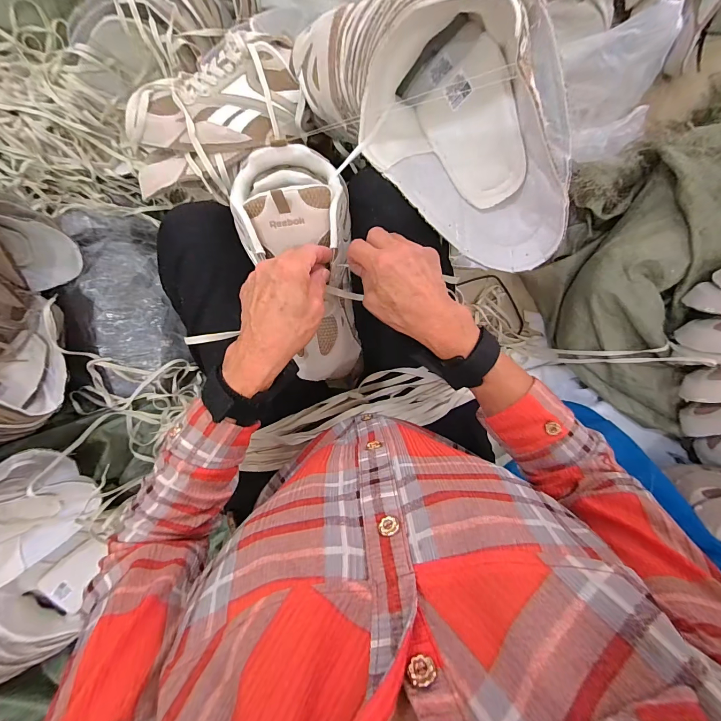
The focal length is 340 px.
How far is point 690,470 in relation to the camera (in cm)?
62.1

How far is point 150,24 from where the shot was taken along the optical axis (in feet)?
1.66

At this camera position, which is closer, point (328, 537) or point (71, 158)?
point (328, 537)

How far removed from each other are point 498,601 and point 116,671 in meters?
0.20

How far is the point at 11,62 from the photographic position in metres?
0.61

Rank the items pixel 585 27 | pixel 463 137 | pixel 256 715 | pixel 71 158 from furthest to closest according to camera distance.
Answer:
pixel 585 27 → pixel 71 158 → pixel 463 137 → pixel 256 715

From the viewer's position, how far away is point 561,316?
69.8 cm

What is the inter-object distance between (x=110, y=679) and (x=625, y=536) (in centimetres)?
31.8

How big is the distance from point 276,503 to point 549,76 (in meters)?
0.41

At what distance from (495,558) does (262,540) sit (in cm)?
12.8

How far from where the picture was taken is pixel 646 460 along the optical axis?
612 mm

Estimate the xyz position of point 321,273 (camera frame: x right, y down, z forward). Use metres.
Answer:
(-0.037, -0.083, 0.323)

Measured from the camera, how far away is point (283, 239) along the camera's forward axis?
1.100ft

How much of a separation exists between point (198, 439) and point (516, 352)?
0.68m

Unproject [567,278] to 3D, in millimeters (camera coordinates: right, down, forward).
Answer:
(420, -165, 687)

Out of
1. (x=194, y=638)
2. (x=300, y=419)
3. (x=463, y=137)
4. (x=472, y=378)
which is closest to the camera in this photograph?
(x=194, y=638)

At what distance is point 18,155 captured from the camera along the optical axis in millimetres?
585

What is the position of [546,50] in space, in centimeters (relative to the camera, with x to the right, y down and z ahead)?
(15.6, -26.1, 28.5)

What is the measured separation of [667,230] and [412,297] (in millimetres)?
572

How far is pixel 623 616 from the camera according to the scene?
14.5 cm

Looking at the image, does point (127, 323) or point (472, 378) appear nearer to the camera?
point (472, 378)

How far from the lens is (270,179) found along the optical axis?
13.60 inches

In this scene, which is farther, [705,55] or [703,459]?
[705,55]
